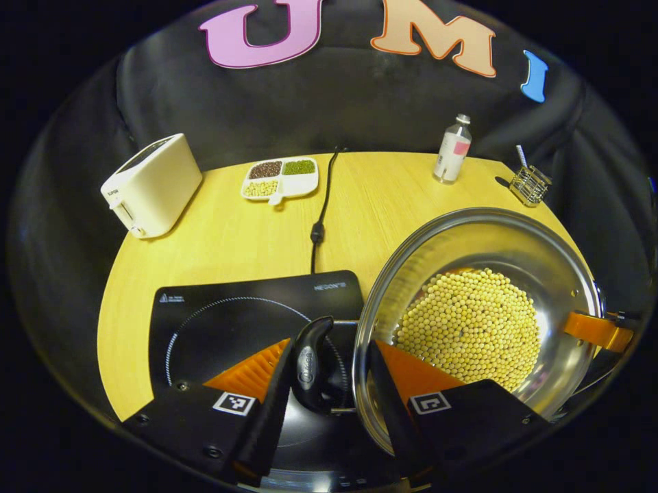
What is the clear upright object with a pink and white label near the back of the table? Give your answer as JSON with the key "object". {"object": "bottle"}
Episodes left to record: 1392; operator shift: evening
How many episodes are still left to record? 1392 episodes
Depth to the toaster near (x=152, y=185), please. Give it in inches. 10.9 in
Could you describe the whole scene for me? A gripper with orange fingers is at a light wooden table, beside a shiny metal pot with many pale yellow beans or similar round pieces in it. A black cooktop, a white toaster, a divided tray, a bottle and a small wire basket are also on the table. Behind it hangs dark fabric with large colorful letters.
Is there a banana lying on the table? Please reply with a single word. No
